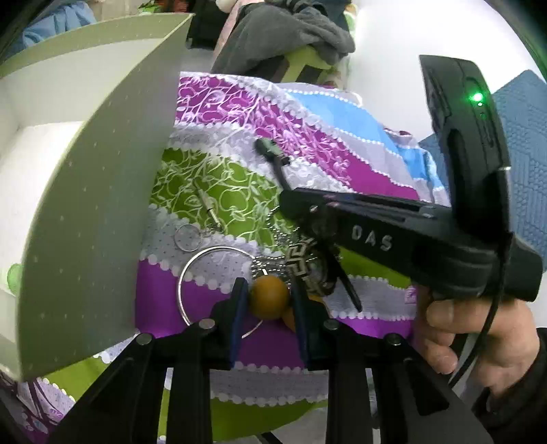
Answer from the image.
**In this image, is the orange gourd pendant at 268,297 over 210 mm away from the camera? (Y/N)**
N

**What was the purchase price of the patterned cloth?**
Cannot be determined from the photo.

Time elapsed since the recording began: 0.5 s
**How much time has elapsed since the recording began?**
The elapsed time since the recording began is 0.5 s.

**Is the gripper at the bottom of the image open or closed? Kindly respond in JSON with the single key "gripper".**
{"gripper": "open"}

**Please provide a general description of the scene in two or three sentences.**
A hand holds a black device with a small green light above a colourful striped cloth with floral patterns. Several small items, including metal rings, a dark stick and an orange ornament, lie on the cloth. A pale, open-topped container stands at the left.

**closest to cam between the striped floral cloth at 239,109 and the spot at 231,198? Tell me briefly.**
It's the spot at 231,198.

